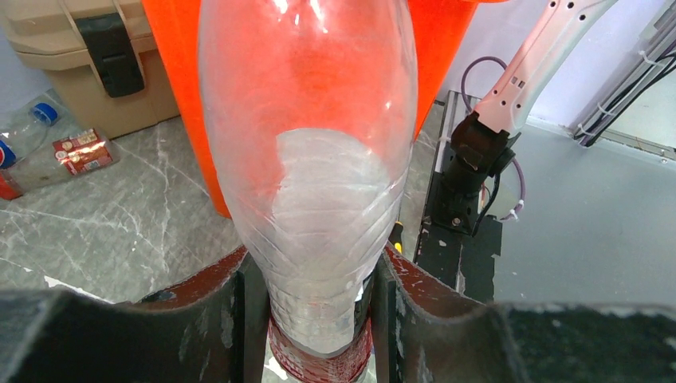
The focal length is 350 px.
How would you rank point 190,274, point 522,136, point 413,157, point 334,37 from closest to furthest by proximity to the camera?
point 334,37
point 190,274
point 413,157
point 522,136

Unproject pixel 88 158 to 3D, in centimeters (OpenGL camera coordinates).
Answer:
(-35.9, 5.1, -49.2)

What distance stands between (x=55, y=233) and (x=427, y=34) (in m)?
0.516

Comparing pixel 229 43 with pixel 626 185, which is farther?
pixel 626 185

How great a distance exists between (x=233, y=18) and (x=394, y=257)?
0.255 feet

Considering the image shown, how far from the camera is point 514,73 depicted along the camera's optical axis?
428 mm

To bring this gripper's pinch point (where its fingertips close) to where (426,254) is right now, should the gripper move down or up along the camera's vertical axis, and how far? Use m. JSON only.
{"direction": "down", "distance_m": 0.072}

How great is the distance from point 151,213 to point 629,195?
0.832 metres

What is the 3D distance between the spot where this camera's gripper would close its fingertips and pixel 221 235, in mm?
371

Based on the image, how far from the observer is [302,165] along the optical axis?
0.262 feet

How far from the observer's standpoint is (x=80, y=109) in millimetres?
492

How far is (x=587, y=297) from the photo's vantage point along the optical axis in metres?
0.493

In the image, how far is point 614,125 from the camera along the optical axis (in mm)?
765

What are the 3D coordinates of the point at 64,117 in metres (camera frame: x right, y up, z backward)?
(-0.462, 0.129, -0.577)

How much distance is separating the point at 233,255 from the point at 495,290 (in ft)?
1.525

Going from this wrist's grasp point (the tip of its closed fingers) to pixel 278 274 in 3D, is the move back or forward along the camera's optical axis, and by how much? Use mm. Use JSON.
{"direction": "back", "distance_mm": 55}

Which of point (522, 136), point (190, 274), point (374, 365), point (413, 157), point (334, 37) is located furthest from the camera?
point (522, 136)

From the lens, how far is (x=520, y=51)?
16.53 inches

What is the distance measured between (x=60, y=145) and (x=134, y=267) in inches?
8.30

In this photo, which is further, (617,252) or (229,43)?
(617,252)

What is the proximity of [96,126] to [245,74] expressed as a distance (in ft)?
1.882

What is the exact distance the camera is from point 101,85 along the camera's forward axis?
0.468 m

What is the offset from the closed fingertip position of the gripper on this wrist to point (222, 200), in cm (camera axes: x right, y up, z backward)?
(-15.4, 0.8, -32.9)

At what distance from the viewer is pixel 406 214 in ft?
1.798

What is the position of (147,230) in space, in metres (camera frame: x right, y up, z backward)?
(-0.262, -0.050, -0.474)

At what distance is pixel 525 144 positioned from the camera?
0.695 meters

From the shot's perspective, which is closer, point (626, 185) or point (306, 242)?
point (306, 242)
